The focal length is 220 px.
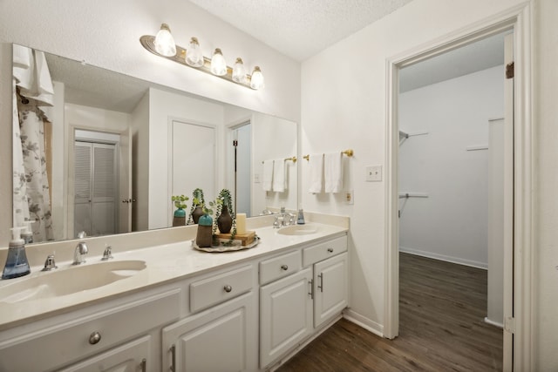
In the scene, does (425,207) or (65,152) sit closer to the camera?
(65,152)

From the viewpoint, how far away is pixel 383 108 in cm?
169

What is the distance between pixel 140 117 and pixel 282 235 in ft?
4.01

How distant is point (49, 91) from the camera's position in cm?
111

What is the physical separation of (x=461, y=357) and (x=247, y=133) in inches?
85.1

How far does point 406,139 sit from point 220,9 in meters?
3.21

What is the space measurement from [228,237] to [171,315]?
52 centimetres

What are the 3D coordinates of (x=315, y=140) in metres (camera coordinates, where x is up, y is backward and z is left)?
(0.44, -2.18, -0.35)

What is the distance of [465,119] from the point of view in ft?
9.87

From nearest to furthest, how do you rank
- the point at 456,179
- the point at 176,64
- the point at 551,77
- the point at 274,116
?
the point at 551,77 < the point at 176,64 < the point at 274,116 < the point at 456,179

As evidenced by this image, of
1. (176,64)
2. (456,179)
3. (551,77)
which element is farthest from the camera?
(456,179)

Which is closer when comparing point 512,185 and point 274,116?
point 512,185

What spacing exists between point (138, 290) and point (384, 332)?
1685mm

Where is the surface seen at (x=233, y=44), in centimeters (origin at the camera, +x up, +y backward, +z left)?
(111, -177, 36)

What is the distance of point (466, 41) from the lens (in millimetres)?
1385

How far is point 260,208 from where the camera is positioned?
2031 millimetres

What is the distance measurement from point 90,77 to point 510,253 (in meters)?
2.46

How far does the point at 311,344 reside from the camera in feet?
5.19

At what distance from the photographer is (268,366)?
1283 mm

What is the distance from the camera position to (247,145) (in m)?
1.90

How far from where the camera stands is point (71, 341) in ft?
2.33

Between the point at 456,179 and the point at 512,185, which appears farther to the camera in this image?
the point at 456,179

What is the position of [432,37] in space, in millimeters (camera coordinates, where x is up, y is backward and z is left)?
(978, -1483, -1010)
